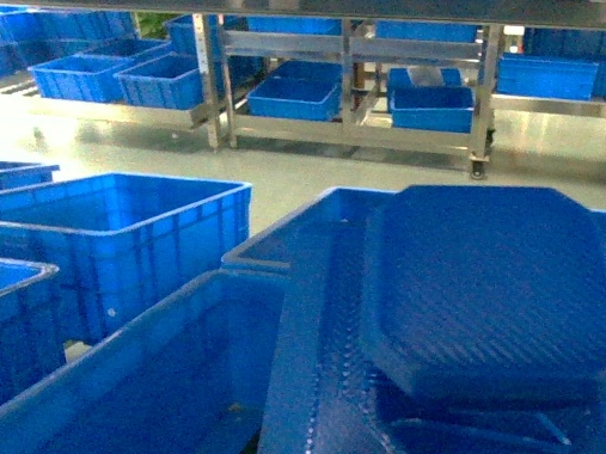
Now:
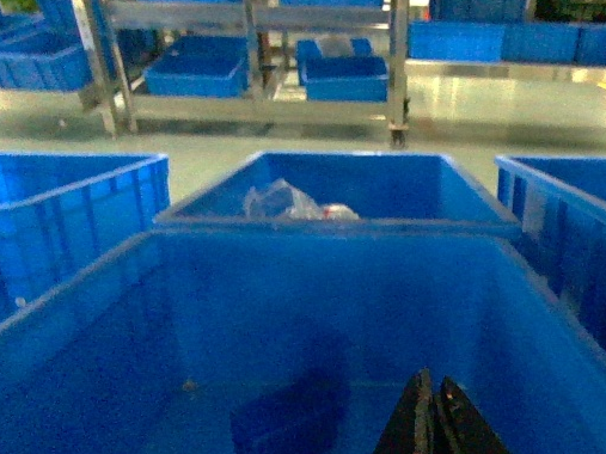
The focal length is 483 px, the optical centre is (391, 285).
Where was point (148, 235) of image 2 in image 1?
[214, 274]
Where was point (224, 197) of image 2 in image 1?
[290, 236]
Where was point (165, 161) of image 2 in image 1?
[248, 190]
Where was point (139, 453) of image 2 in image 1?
out of view
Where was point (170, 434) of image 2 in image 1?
[212, 452]
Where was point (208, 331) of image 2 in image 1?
[257, 362]
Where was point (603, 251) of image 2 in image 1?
out of view
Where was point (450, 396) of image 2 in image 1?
on the gripper
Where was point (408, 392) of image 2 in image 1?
on the gripper
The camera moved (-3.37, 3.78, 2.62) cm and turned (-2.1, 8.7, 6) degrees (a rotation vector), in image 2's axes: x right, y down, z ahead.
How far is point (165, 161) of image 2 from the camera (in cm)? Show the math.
Same point in image 1: (248, 190)
Lens distortion: small
Without the rotation = (248, 190) rotated by (2.1, -8.7, -6) degrees = (151, 186)
Disparity in y = 186 − 161 = 25 px
Pixels from centre = 186 − 285 = -99 px
Depth = (focal length × move down − pixels from centre × move ahead) ÷ disparity = (483 × 3.78 − (-99) × 2.62) ÷ 25 = (1825.74 − (-259.38)) ÷ 25 = 2085.12 ÷ 25 = 83.4 cm
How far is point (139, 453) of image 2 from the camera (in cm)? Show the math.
Same point in image 1: out of view, so can't triangulate
Depth by eye ≈ 38.5 cm
